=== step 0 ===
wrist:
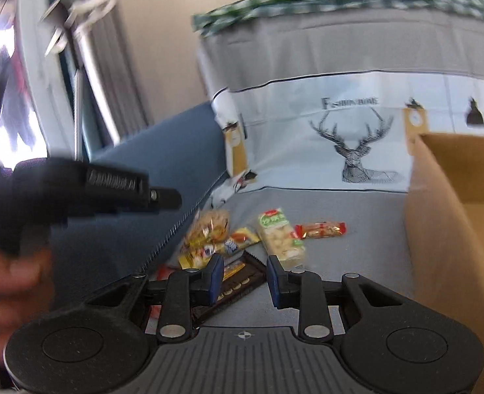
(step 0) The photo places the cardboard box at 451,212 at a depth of thirteen centimetres.
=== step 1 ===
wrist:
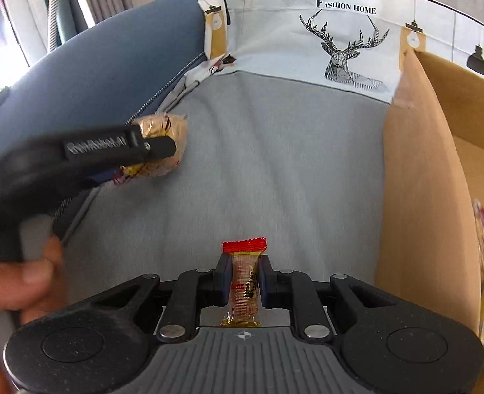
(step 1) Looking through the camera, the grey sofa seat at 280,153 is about twenty-seven centimetres away.
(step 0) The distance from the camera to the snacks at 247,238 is thirty-three centimetres.
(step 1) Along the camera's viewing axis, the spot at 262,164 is twenty-seven centimetres out.
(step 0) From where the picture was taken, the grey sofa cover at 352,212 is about thirty-four centimetres away.
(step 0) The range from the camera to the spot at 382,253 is twenty-six centimetres.
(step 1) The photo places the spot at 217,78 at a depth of forty-one centimetres.
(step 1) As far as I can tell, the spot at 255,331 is six centimetres from the camera.
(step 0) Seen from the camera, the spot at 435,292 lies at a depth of fourteen centimetres.
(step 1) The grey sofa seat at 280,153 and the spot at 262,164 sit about three centimetres from each other.
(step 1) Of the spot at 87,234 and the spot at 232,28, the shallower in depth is the spot at 87,234.
